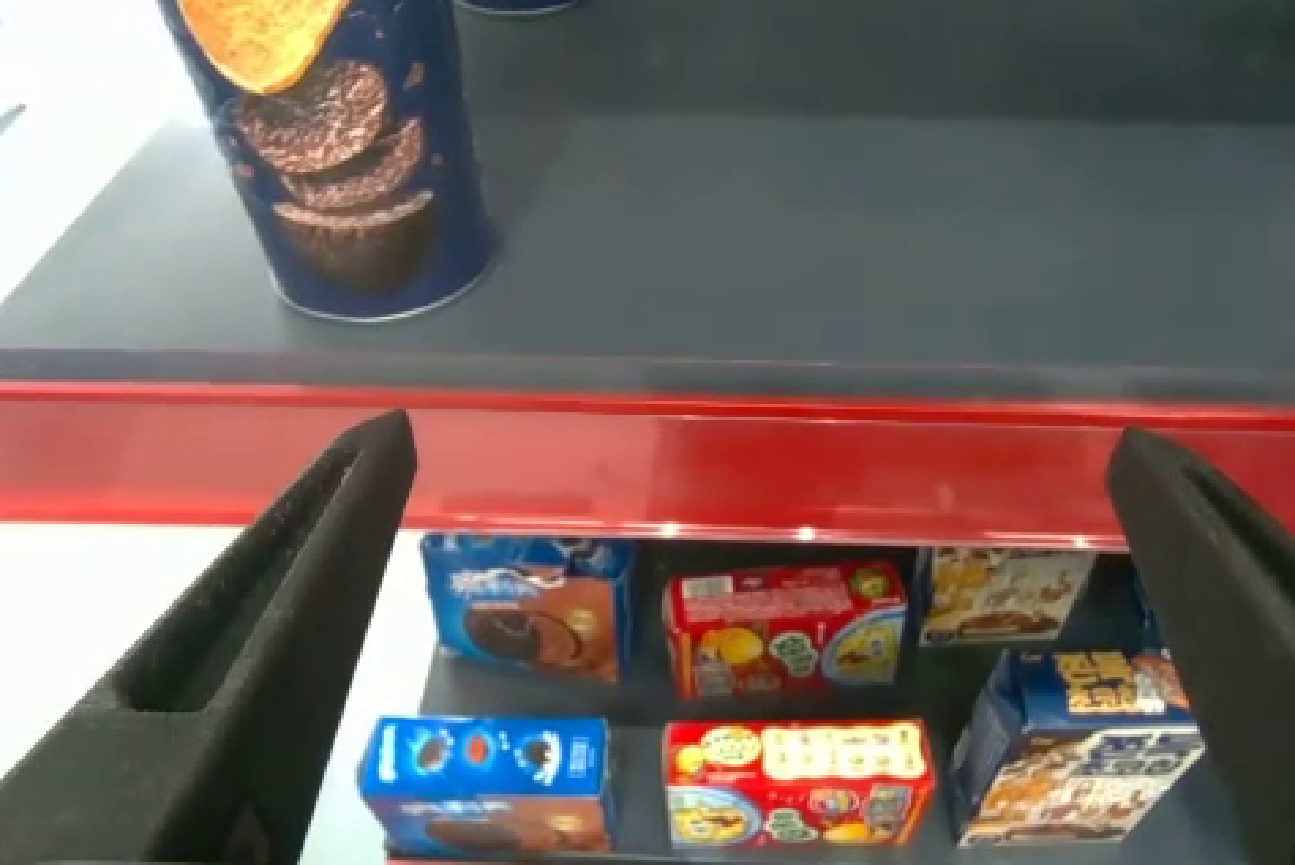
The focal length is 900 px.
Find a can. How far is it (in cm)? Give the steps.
Location: (328, 85)
Edge pixels: (229, 167), (467, 123)
Size in the image = sqrt((467 - 229)**2 + (167 - 123)**2) = 242 px
Physical size ~ 5.8 cm
Distance = focal length * physical size / size in the image = 900 * 5.8 / 242 = 21.6 cm
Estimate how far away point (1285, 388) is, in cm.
22.3
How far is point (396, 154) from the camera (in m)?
0.215
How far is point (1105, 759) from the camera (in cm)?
45.2
